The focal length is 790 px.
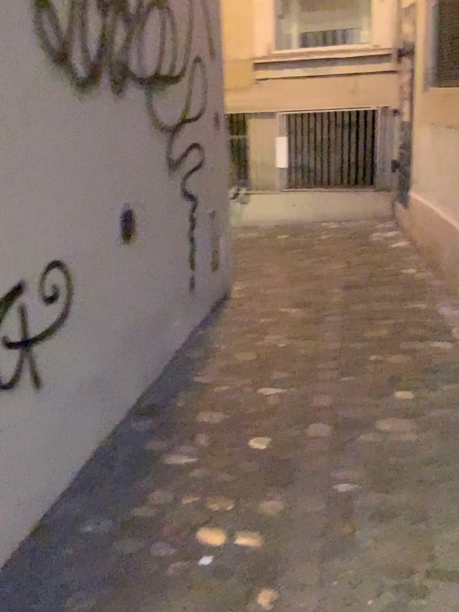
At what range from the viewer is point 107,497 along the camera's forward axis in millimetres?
2364

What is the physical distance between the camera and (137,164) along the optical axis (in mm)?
2921

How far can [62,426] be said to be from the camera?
7.80ft

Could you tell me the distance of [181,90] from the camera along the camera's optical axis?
3.43m

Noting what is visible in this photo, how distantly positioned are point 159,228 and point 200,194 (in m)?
0.54

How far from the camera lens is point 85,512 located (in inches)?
89.9

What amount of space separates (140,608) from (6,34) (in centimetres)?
147

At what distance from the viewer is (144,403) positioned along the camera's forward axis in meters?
2.95

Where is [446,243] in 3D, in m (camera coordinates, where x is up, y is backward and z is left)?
(0.32, -4.19, -1.13)

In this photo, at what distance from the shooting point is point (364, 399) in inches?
116

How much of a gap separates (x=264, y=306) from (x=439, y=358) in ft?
3.38

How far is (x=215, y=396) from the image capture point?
3.02m

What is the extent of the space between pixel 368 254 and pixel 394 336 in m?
1.45

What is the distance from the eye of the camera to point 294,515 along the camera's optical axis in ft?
7.44

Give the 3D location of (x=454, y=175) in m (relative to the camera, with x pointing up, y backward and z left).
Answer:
(0.64, -4.01, -1.11)

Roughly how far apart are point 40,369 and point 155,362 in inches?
38.3

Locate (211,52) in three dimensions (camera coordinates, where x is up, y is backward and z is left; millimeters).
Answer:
(1203, -3823, 85)
